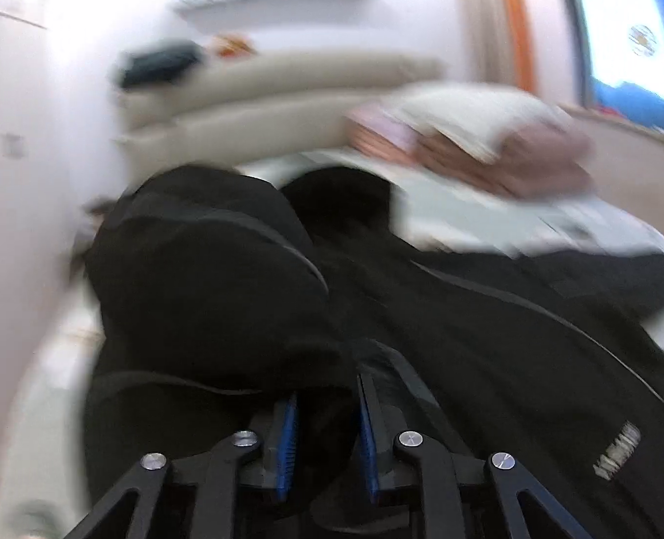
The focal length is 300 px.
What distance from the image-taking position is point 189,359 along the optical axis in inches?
3.69

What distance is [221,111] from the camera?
1264mm

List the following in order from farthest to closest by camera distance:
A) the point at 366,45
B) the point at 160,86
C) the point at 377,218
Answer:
the point at 366,45 > the point at 160,86 > the point at 377,218

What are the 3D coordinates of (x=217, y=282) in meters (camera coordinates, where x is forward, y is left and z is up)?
(0.095, 0.038, -0.004)

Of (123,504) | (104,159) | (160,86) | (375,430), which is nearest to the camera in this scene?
(123,504)

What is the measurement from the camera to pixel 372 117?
1.277 metres

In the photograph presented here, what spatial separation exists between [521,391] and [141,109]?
1660mm

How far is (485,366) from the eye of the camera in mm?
213

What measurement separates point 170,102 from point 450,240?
1.406m

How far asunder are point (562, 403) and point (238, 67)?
164.9cm

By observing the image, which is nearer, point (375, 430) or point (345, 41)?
point (375, 430)

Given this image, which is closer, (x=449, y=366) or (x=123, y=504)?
(x=123, y=504)

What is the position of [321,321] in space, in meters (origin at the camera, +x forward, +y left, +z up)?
(0.103, 0.004, -0.018)

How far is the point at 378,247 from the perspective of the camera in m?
0.400

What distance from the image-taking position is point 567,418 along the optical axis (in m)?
0.155

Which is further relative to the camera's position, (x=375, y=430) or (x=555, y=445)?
(x=555, y=445)

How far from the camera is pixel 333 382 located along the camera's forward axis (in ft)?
0.310

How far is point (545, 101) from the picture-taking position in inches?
55.16

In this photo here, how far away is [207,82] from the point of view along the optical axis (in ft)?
3.863

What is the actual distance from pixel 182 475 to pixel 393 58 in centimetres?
192.2

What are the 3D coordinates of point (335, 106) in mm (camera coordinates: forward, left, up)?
(1420, -20, 857)

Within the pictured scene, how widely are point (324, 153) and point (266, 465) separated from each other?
155.7 centimetres

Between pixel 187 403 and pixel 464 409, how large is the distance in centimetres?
17.7
